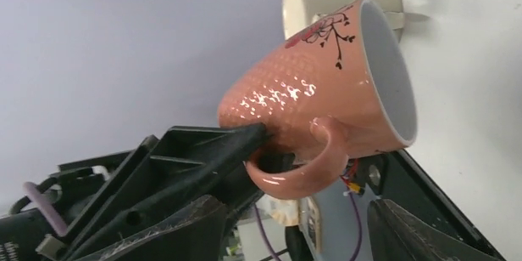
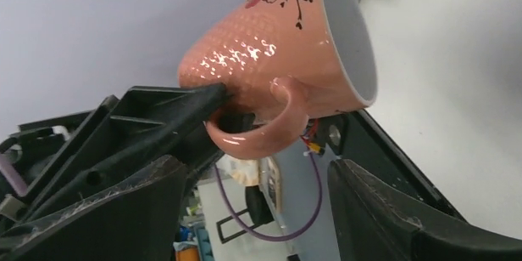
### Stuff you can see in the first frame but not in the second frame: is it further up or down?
up

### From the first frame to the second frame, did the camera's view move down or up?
down

